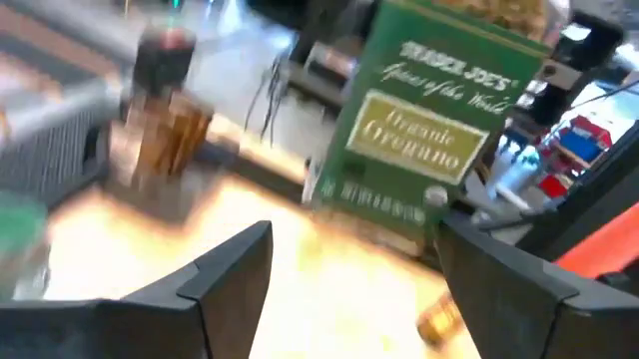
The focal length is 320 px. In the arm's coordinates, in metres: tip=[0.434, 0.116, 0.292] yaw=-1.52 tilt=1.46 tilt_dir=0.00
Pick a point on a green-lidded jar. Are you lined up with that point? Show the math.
Green-lidded jar: at (23, 210)
Going straight down, the gripper lands at: (352, 239)
Gap right in the picture ≈ -0.193 m
Gap up in the picture ≈ 0.125 m
Picture right, in the arm's axes = (cos(yaw), sin(yaw)) = (cos(-1.52), sin(-1.52)) = (0.051, -0.999)
Picture up, in the arm's axes = (-sin(yaw), cos(yaw)) = (0.999, 0.051)
Move = gap right × picture right + gap up × picture up = -0.193 × (0.051, -0.999) + 0.125 × (0.999, 0.051) = (0.115, 0.199) m
New position = tip + move = (0.434, 0.116) + (0.115, 0.199) = (0.549, 0.315) m
Length of the move = √(0.115² + 0.199²) = 0.230 m
Lined up (within 0.02 m)? 0.230 ≥ 0.02, so no
